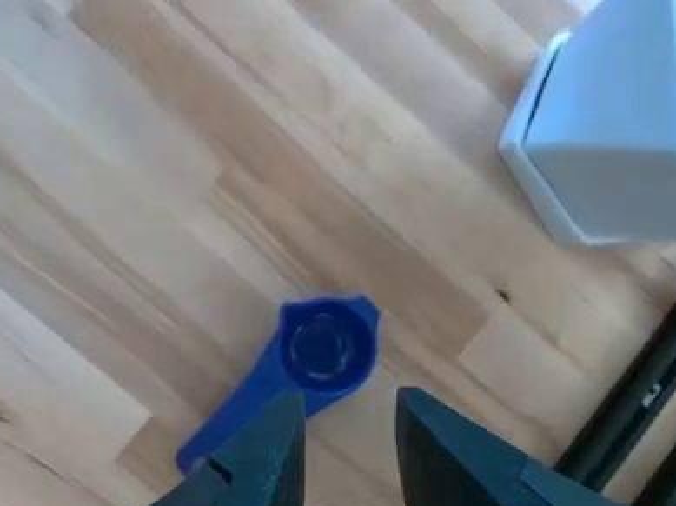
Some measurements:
The small blue-violet measuring cup at 318,348 lies roughly 7.6 inches from the fingertips.
